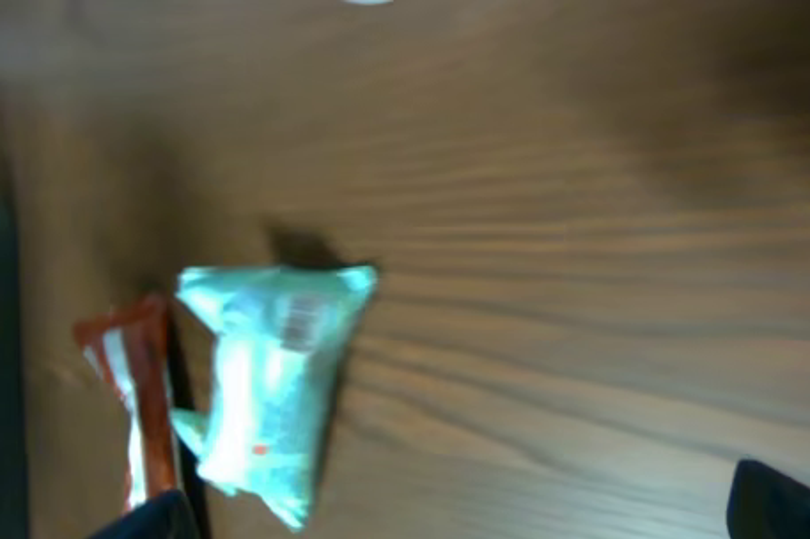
If the teal packet at x=279, y=312 were nudged slightly to the right in the image, would the gap between it and the slim orange-red snack wrapper in the photo shrink? -> no
Counting sideways only, which of the teal packet at x=279, y=312 or the slim orange-red snack wrapper sits farther from the left side of the frame? -> the teal packet
